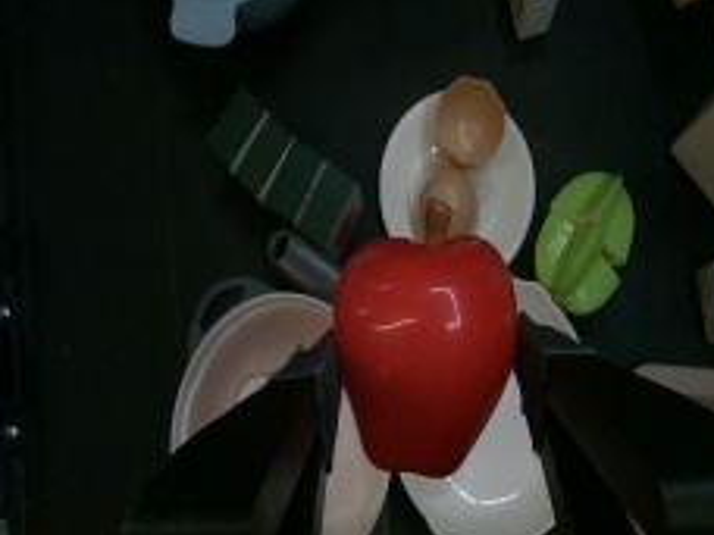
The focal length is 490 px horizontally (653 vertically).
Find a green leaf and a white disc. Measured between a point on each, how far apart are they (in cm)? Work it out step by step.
Green leaf: at (587, 223), depth ~ 30.4 cm
White disc: at (474, 508), depth ~ 28.4 cm
Offset in the image plane ~ 14.5 cm
Depth offset = 30.4 - 28.4 = 2.0 cm
Distance = sqrt(offset in the image plane**2 + depth offset**2) = sqrt(14.5**2 + 2.0**2) = 14.6 cm
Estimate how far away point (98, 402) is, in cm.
28.6
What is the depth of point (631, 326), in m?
0.31
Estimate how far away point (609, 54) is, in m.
0.35
